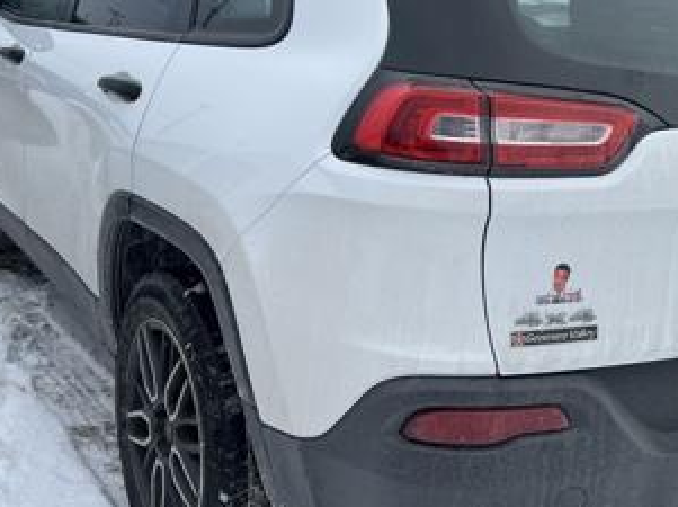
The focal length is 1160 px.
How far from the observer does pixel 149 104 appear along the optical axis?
2934 mm

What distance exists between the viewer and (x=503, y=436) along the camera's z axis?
222cm

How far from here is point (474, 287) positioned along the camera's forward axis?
2.17 metres

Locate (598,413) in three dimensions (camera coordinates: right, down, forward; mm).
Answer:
(508, 314, 2256)

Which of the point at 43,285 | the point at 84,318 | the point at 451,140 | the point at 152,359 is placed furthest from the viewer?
the point at 43,285

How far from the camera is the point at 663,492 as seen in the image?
2346 millimetres

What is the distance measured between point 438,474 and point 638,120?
0.79 metres

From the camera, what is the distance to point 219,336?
2734 millimetres

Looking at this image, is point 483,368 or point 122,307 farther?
point 122,307

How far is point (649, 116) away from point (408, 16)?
514 mm

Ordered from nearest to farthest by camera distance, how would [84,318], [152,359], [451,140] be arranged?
[451,140], [152,359], [84,318]

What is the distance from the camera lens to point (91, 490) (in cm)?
336

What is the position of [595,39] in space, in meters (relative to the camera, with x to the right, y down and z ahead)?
(0.52, -0.44, 2.31)

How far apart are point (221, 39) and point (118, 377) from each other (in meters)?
1.02

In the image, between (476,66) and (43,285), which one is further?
(43,285)

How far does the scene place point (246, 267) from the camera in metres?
2.43

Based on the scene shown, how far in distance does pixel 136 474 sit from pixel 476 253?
4.65 feet

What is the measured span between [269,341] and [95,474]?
1.34 m

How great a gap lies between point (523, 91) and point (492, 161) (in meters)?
0.15

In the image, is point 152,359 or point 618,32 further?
point 152,359

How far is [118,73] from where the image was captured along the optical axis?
3.15 metres

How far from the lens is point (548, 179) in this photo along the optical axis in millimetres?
2160

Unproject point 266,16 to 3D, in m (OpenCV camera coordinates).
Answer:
(-0.16, -0.54, 2.65)
